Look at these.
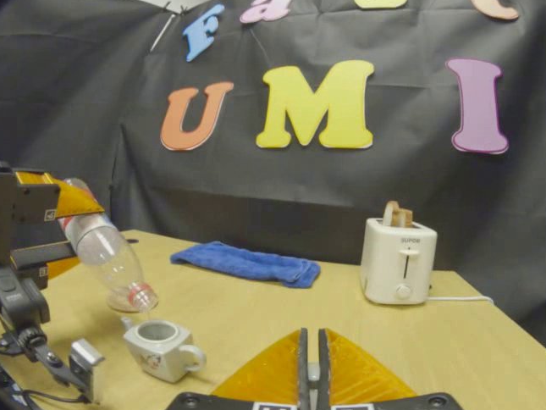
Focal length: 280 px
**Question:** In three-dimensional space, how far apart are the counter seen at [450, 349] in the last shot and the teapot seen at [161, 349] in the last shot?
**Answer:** 36.3cm

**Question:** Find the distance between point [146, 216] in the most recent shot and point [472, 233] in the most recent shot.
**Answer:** 112.2cm

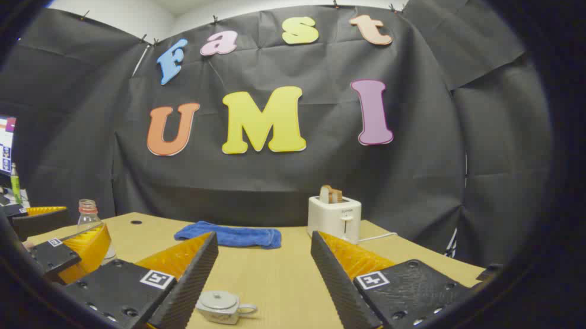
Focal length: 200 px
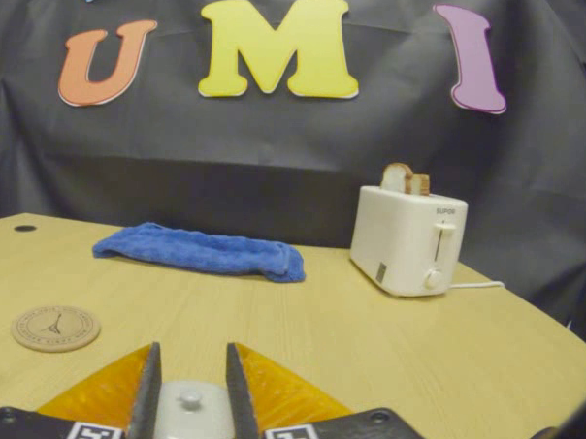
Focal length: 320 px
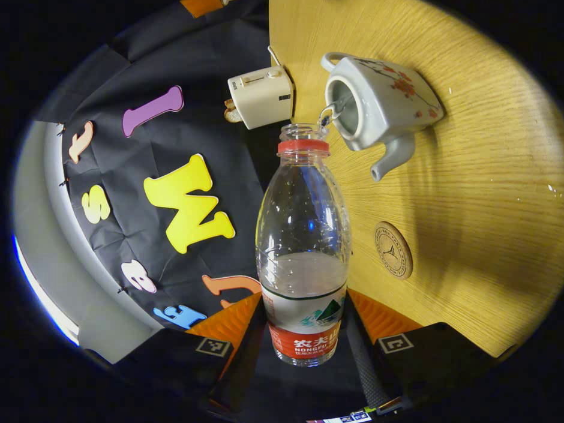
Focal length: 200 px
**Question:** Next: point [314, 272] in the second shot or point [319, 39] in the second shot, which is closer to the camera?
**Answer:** Point [314, 272] in the second shot

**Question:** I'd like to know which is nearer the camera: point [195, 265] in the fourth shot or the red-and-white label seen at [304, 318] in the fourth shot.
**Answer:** The red-and-white label seen at [304, 318] in the fourth shot

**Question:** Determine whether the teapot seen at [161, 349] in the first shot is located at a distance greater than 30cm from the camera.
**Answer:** No

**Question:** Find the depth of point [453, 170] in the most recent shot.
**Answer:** 10.7cm

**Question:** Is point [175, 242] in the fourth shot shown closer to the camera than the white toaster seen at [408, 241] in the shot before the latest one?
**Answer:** No

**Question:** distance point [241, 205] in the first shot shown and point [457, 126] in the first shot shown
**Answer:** 64.9cm

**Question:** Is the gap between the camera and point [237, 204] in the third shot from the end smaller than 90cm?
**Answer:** Yes

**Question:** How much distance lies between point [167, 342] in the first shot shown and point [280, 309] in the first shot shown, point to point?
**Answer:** 25.9cm

